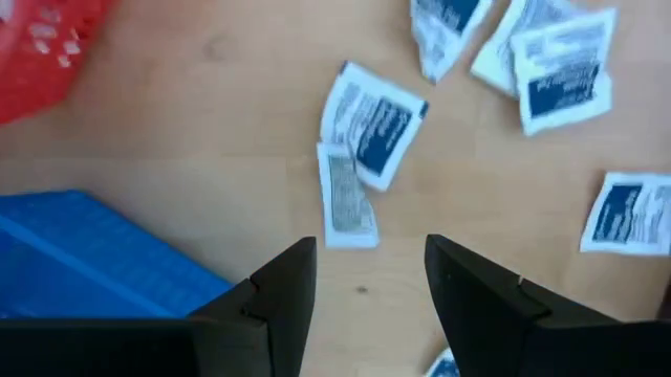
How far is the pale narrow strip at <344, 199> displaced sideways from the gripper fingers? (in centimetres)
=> 0.6 to the left
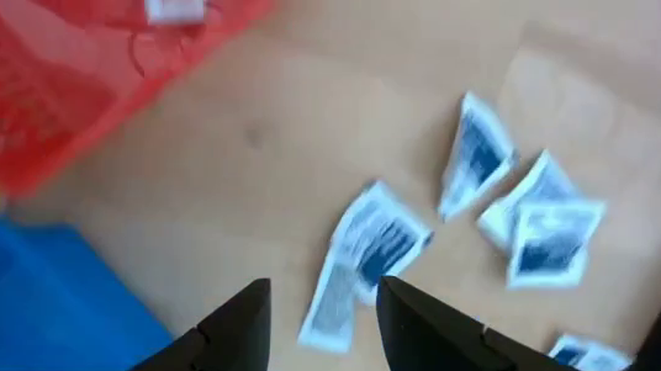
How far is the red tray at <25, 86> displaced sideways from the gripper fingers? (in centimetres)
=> 12.1 to the left
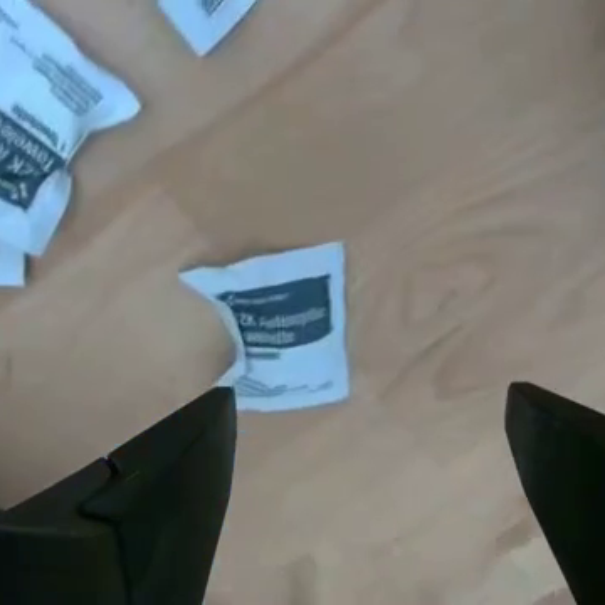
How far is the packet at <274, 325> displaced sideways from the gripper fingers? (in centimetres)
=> 2.3 to the left
